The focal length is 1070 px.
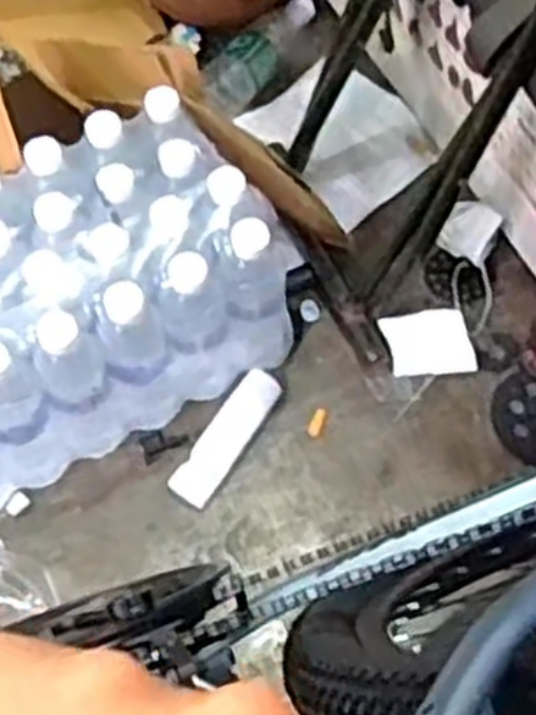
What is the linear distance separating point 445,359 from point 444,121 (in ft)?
0.943

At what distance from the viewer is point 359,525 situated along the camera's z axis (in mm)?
1039

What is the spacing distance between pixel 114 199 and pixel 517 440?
1.520 feet

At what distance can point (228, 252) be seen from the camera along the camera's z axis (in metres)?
0.949

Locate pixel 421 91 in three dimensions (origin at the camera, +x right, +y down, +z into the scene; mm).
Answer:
(179, -311, 1245)

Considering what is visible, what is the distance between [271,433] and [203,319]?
17.9 cm

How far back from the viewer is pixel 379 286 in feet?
3.732

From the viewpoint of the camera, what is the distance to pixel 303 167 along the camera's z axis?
123.6cm

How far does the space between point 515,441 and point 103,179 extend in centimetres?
47.9

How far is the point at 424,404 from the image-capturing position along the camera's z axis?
1101 mm

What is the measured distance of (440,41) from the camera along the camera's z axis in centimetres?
114.4

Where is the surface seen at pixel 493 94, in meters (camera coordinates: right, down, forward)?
(0.193, -0.226, 0.915)

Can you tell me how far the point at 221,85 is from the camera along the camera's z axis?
1.276m

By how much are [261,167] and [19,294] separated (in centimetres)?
28.1

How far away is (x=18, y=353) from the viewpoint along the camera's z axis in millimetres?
892

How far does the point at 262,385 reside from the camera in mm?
1086

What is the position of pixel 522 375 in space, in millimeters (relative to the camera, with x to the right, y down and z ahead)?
(263, 18, 1108)
